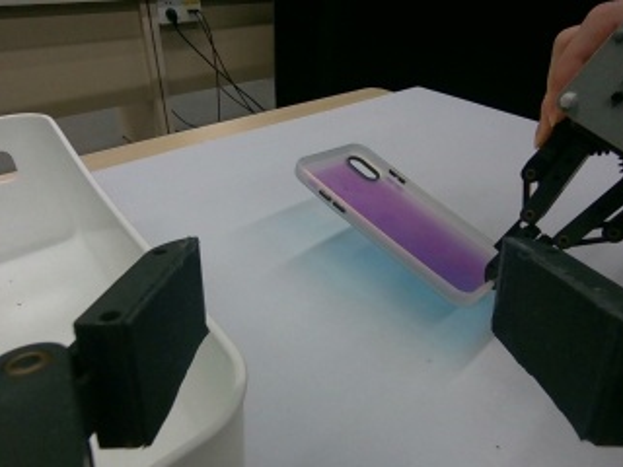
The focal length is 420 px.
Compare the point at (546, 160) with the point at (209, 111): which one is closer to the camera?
the point at (546, 160)
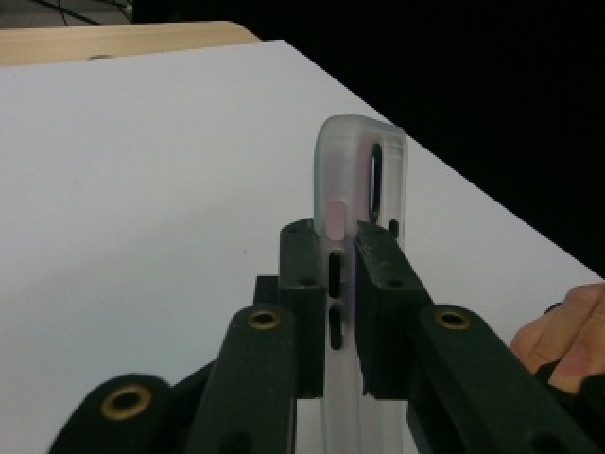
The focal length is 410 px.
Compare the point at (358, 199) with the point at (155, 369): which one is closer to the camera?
the point at (358, 199)
